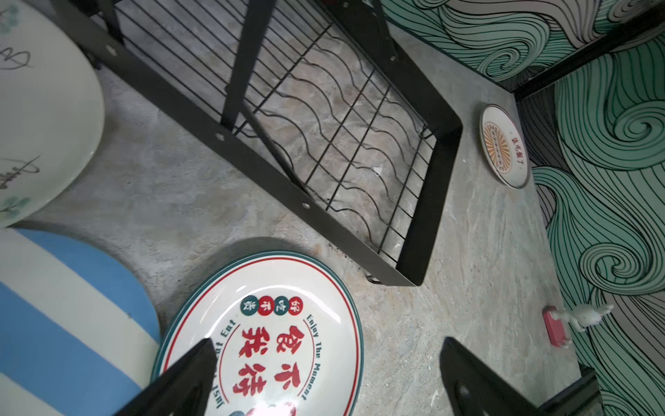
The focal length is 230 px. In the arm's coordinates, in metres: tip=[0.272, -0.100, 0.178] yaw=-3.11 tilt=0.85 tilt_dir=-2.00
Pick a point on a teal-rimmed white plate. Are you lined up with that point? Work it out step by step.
Teal-rimmed white plate: pixel (273, 308)
Spot straight below the gripper: (251, 310)
Gap right in the image ≈ 0.023 m
Gap up in the image ≈ 0.000 m
Image right, in the arm's axes = (cos(yaw), sin(yaw)) = (cos(-3.11), sin(-3.11)) = (-1.000, -0.032)
Image up, in the arm's axes = (-sin(yaw), cos(yaw)) = (0.032, -1.000)
Move = gap right × image right + gap up × image up = 0.023 × (-1.000, -0.032) + 0.000 × (0.032, -1.000) = (-0.023, -0.001) m
New position = tip + move = (0.272, -0.100) + (-0.023, -0.001) = (0.249, -0.101) m
Distance to move = √((-0.023)² + (-0.001)²) = 0.023 m
Lined up (within 0.02 m)? 0.023 ≥ 0.02, so no
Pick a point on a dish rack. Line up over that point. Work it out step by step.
Dish rack: pixel (289, 81)
Spot straight below the gripper: (251, 310)
Gap right in the image ≈ 0.024 m
Gap up in the image ≈ 0.256 m
Image right, in the arm's axes = (cos(yaw), sin(yaw)) = (cos(-3.11), sin(-3.11)) = (-1.000, -0.032)
Image up, in the arm's axes = (-sin(yaw), cos(yaw)) = (0.032, -1.000)
Move = gap right × image right + gap up × image up = 0.024 × (-1.000, -0.032) + 0.256 × (0.032, -1.000) = (-0.016, -0.257) m
New position = tip + move = (0.272, -0.100) + (-0.016, -0.257) = (0.256, -0.357) m
Distance to move = √((-0.016)² + (-0.257)²) = 0.257 m
Lined up before moving (within 0.02 m)? 0.257 ≥ 0.02, so no
